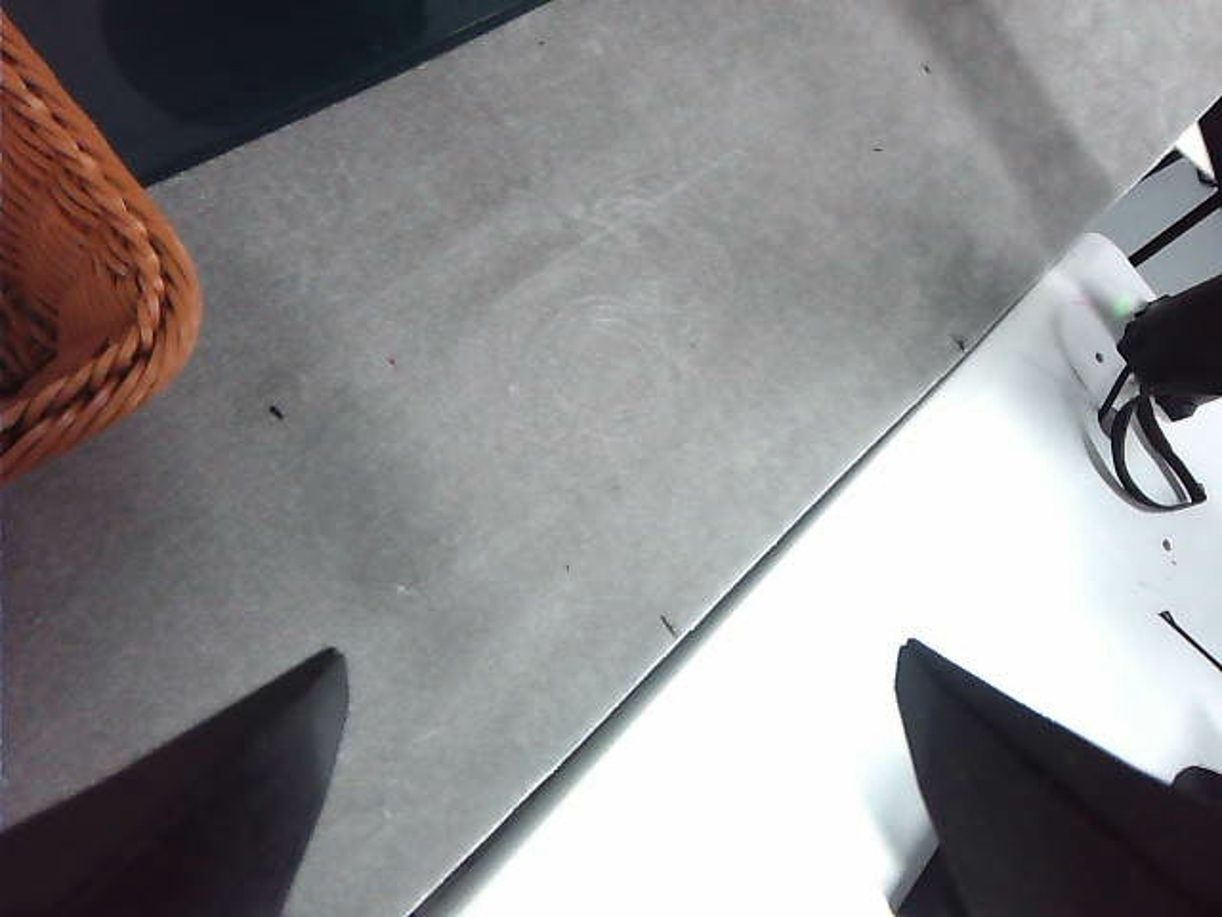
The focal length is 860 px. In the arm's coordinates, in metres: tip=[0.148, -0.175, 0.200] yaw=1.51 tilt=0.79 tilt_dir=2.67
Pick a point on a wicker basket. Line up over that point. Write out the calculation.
Wicker basket: pixel (100, 287)
Going straight down, the gripper lands at: (420, 730)
Offset right in the picture ≈ -0.102 m
Offset up in the picture ≈ 0.109 m
Picture right, in the arm's axes = (cos(yaw), sin(yaw)) = (cos(1.51), sin(1.51)) = (0.061, 0.998)
Picture up, in the arm's axes = (-sin(yaw), cos(yaw)) = (-0.998, 0.061)
Move = offset right × picture right + offset up × picture up = -0.102 × (0.061, 0.998) + 0.109 × (-0.998, 0.061) = (-0.115, -0.095) m
New position = tip + move = (0.148, -0.175) + (-0.115, -0.095) = (0.033, -0.270) m
Length of the move = √((-0.115)² + (-0.095)²) = 0.149 m
Lined up to begin with (within 0.02 m)? 0.149 ≥ 0.02, so no
